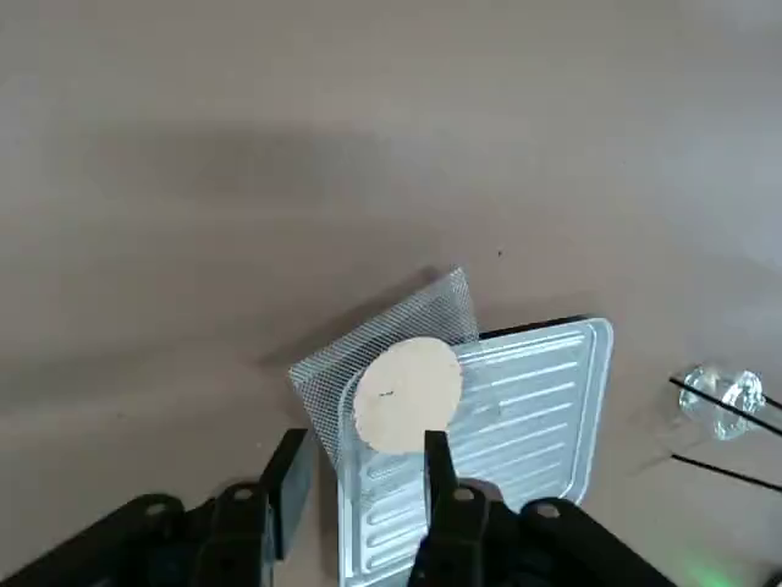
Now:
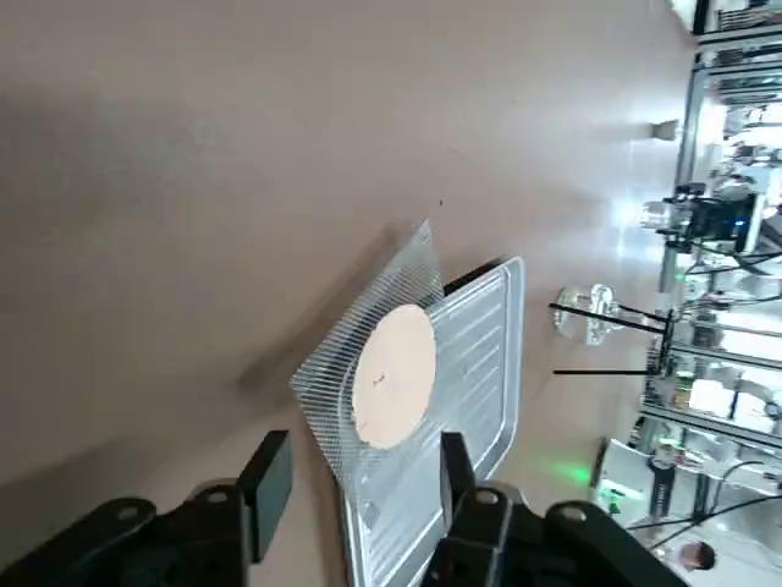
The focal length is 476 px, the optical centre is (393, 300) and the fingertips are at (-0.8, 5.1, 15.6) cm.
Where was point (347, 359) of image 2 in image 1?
[352, 368]
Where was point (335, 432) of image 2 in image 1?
[334, 424]
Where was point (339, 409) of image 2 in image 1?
[339, 406]
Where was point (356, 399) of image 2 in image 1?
[357, 402]
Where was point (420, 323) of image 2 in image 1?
[441, 356]
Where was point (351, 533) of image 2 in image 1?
[341, 520]
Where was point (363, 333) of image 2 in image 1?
[372, 351]
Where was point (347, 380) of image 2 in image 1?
[351, 386]
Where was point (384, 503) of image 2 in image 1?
[386, 502]
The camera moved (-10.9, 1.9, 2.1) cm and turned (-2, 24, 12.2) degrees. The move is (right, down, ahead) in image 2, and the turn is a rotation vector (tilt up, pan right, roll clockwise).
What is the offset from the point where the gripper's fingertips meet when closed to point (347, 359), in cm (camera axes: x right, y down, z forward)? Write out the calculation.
In image 1: (352, 368)
Lens distortion: small
Corrected for the turn = (352, 368) rotated by (2, -24, -12.2) degrees = (149, 390)
Parallax in x = 149 - 347 = -198 px
Pixels from centre = 149 - 393 = -244 px
Depth = (focal length * move right - pixels from centre * move ahead) / parallax = (476 * (-10.9) - (-244) * 2.1) / (-198) = (-5188.4 - (-512.4)) / (-198) = -4676 / (-198) = 23.6 cm
Right of the camera = (x - centre x) * depth / focal length = (347 - 393) * 23.6 / 476 = -2.3 cm
Down from the camera = (y - centre y) * depth / focal length = (359 - 300) * 23.6 / 476 = 2.9 cm
From the fingertips = (right, down, depth) - fingertips = (-2.3, 2.9, 23.6) - (-0.8, 5.1, 15.6) = (-1.5, -2.2, 8.0) cm
Between the fingers? no
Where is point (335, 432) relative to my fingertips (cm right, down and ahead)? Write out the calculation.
In image 1: (334, 424)
Lens distortion: small
Corrected for the turn = (334, 424) rotated by (2, -24, -12.2) degrees = (142, 457)
Parallax in x = 142 - 335 = -193 px
Pixels from centre = 142 - 393 = -251 px
Depth = (focal length * move right - pixels from centre * move ahead) / parallax = (476 * (-10.9) - (-251) * 2.1) / (-193) = (-5188.4 - (-527.1)) / (-193) = -4661.3 / (-193) = 24.2 cm
Right of the camera = (x - centre x) * depth / focal length = (335 - 393) * 24.2 / 476 = -2.9 cm
Down from the camera = (y - centre y) * depth / focal length = (432 - 300) * 24.2 / 476 = 6.7 cm
From the fingertips = (right, down, depth) - fingertips = (-2.9, 6.7, 24.2) - (-0.8, 5.1, 15.6) = (-2.1, 1.6, 8.6) cm
Between the fingers? no
